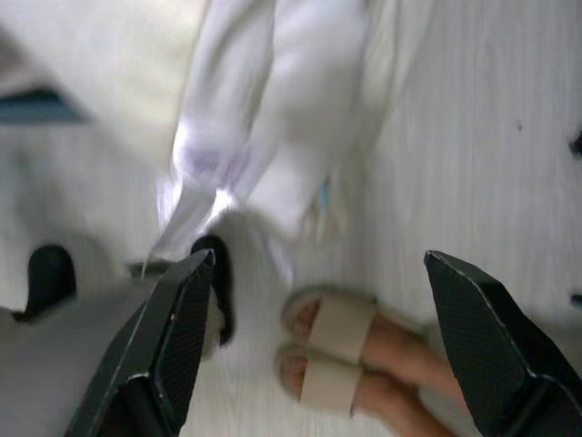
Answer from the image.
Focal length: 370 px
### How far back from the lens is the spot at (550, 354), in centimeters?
Around 6.9 cm.

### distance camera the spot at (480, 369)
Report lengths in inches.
Its depth is about 3.2 in.

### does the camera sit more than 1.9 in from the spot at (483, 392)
yes

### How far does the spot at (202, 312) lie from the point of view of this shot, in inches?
Roughly 3.9 in.

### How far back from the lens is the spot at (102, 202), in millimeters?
The spot at (102, 202) sits about 579 mm away.

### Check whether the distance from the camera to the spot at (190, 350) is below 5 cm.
no

